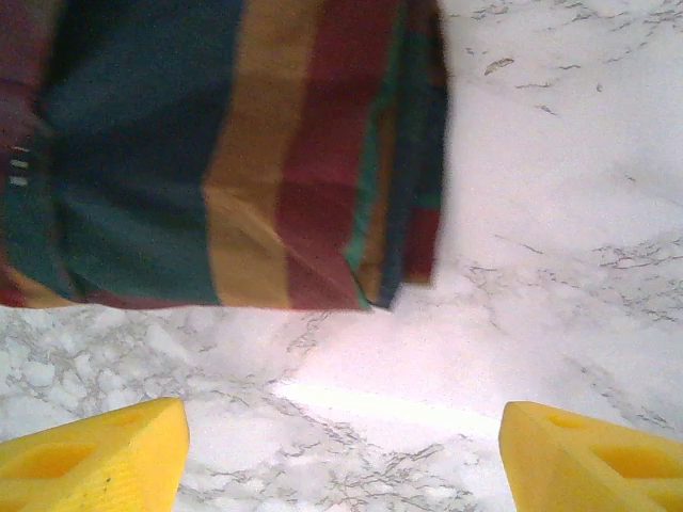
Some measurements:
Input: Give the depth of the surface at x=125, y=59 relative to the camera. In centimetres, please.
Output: 20.1 centimetres
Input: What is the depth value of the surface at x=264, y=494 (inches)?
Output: 11.6 inches
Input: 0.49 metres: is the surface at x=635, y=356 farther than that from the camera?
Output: No
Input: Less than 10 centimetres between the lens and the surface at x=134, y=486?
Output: Yes
